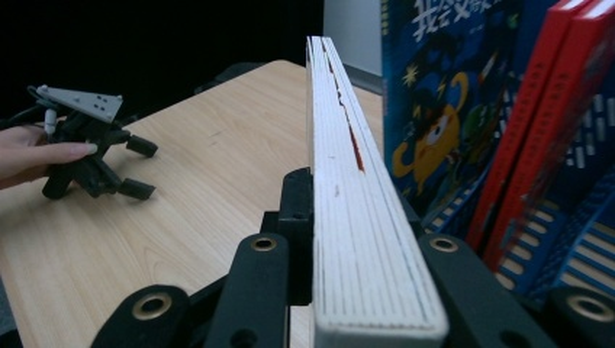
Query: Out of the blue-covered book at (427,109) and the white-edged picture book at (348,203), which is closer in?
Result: white-edged picture book
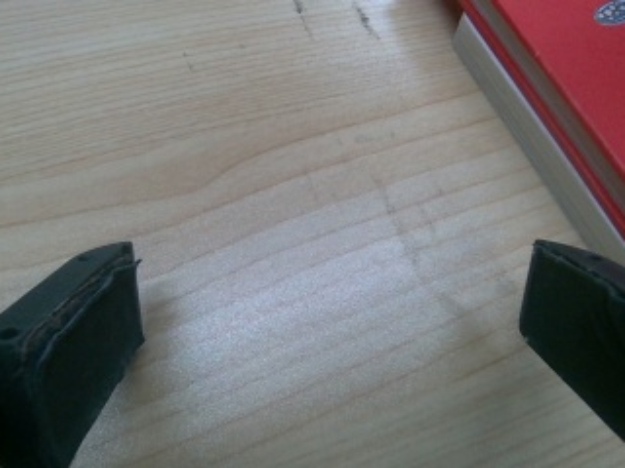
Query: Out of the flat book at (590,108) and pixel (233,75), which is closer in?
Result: flat book at (590,108)
